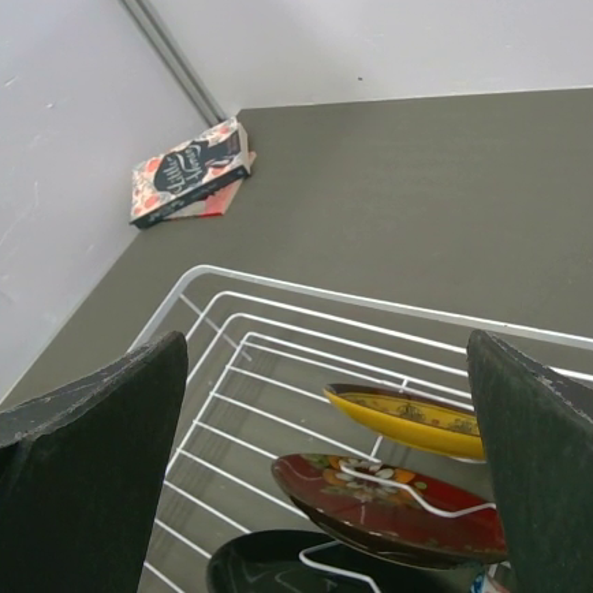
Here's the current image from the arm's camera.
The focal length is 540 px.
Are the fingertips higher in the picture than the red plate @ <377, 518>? Yes.
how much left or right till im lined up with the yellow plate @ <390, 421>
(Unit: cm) Roughly 3.2 cm to the right.
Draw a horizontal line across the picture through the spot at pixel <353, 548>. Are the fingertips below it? No.
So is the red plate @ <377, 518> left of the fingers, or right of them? I'd say right.
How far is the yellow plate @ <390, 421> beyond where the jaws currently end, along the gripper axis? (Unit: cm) Still 4.7 cm.
